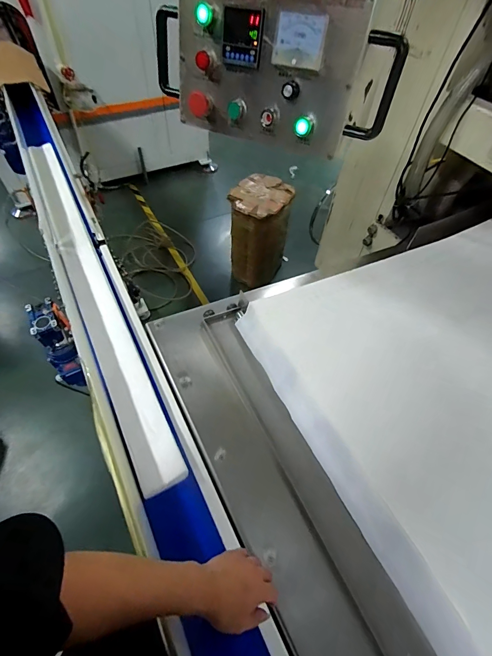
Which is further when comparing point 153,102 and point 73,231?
point 153,102

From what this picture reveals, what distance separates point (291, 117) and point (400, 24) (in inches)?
28.97

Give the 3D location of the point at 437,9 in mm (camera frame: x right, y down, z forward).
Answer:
(503, -835, 860)

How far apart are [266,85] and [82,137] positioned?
205.1cm

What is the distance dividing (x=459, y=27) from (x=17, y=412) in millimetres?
1998

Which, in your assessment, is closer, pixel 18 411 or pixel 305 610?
pixel 305 610

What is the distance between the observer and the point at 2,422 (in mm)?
1418

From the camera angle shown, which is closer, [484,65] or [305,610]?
[305,610]

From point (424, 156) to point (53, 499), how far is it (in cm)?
181.5

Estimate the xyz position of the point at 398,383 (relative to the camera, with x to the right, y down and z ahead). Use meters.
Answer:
(0.425, 0.153, 0.912)

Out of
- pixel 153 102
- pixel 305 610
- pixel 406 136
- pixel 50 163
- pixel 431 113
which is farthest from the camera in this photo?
pixel 153 102

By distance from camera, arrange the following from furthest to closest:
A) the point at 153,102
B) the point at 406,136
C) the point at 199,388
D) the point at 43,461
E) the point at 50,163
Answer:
1. the point at 153,102
2. the point at 43,461
3. the point at 50,163
4. the point at 406,136
5. the point at 199,388

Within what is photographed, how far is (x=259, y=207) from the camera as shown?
5.172ft

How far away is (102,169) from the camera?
2.32 m

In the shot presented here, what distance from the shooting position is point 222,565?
1.530 ft

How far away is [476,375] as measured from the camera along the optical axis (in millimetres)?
854

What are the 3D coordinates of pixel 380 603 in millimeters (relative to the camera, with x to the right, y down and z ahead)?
(231, 474, 563)

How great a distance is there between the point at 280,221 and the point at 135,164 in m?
1.38

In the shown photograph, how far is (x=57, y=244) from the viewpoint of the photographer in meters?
0.98

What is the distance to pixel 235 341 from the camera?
85.3cm

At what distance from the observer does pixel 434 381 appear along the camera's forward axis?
2.904 feet

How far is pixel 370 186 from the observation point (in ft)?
4.20

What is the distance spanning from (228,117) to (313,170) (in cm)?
225.8
